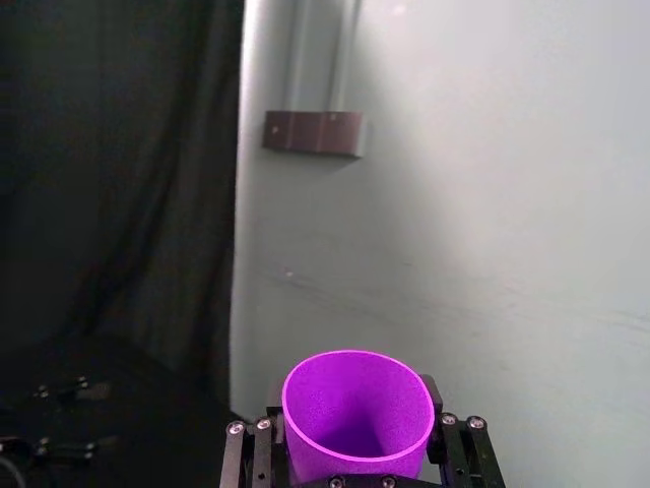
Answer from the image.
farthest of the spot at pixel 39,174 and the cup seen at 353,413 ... the spot at pixel 39,174
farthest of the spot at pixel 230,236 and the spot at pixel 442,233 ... the spot at pixel 230,236
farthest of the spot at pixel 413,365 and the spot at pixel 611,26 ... the spot at pixel 413,365
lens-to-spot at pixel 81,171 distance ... 79.0 cm
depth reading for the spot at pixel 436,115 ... 75.6 cm
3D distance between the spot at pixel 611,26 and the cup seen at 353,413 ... 72.5 cm
